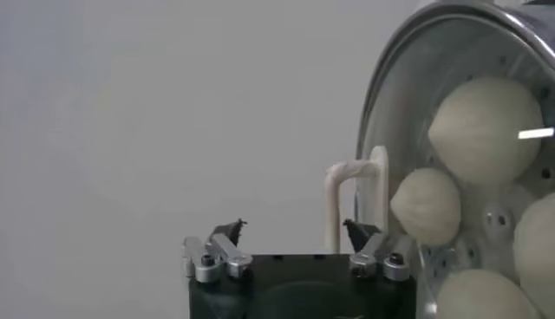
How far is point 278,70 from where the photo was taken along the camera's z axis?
491 millimetres

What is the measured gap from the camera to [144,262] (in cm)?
48.4

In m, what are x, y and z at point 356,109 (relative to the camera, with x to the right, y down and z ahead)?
(0.135, -0.089, 0.496)

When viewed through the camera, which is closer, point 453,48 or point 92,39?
point 453,48

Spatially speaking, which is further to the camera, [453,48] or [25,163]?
[25,163]

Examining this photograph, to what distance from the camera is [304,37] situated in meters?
0.495

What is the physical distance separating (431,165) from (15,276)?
2.158ft

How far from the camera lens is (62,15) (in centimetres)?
48.3

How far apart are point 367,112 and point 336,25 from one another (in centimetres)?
27.0

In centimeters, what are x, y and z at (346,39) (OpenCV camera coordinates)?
(11.8, -21.2, 49.7)

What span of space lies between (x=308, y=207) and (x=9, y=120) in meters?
0.525

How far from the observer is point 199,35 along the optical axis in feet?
1.605

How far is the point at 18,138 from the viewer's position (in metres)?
0.475

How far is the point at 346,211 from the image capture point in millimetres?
498

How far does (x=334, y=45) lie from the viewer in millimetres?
496

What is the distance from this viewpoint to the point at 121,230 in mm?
482

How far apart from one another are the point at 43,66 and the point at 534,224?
2.195 ft

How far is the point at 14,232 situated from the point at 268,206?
1.403 ft

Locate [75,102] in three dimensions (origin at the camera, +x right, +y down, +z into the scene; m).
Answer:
(-0.345, -0.098, 0.480)

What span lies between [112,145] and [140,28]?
0.207 m

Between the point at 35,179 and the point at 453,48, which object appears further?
the point at 35,179
